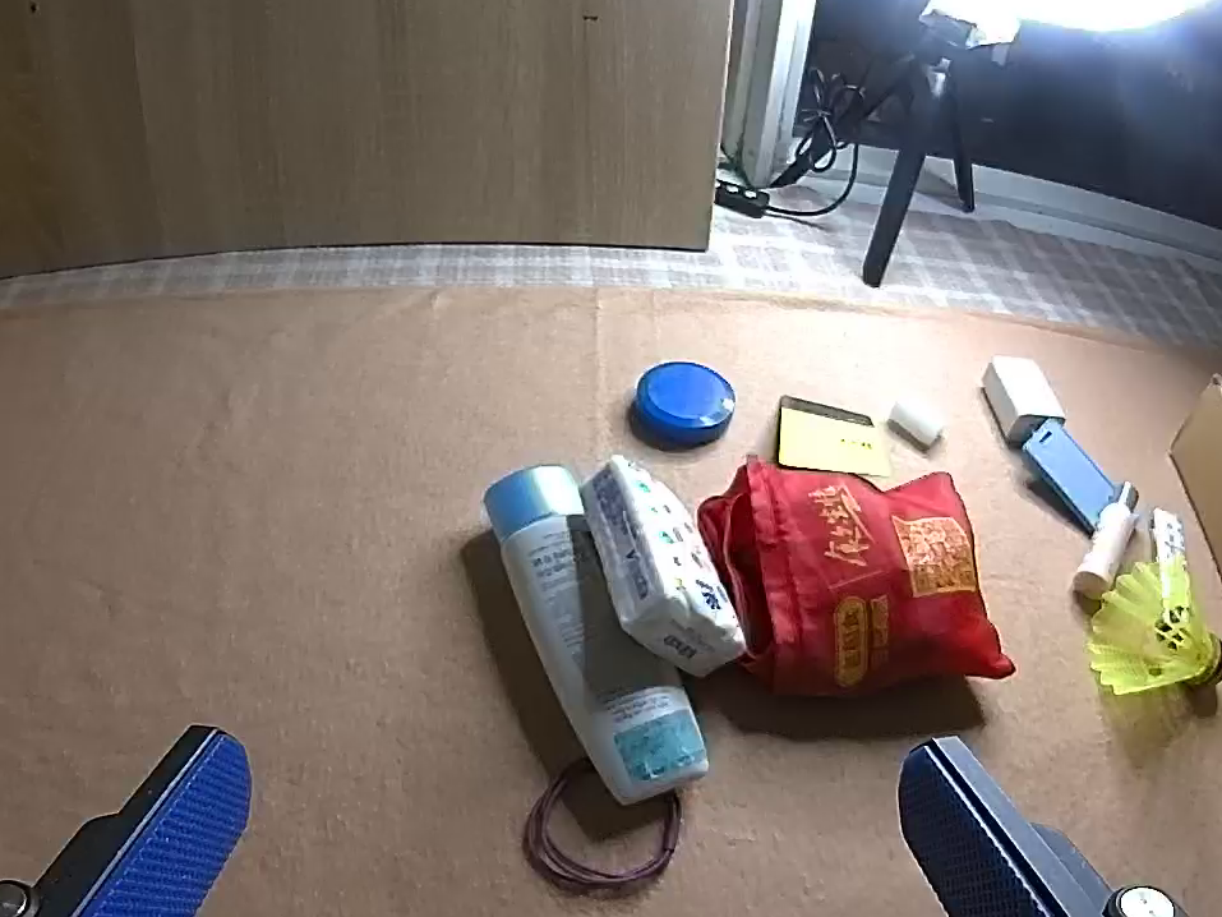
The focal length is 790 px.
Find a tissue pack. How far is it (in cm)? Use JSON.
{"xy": [656, 572], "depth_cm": 28.2}
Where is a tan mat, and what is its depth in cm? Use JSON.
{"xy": [190, 528], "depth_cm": 36.5}
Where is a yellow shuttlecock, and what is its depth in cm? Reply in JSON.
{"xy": [1154, 630], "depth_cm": 31.9}
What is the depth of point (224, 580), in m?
0.345
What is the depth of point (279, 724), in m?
0.301
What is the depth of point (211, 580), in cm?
34.5
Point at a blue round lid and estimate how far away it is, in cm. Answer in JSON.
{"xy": [682, 402], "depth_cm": 41.1}
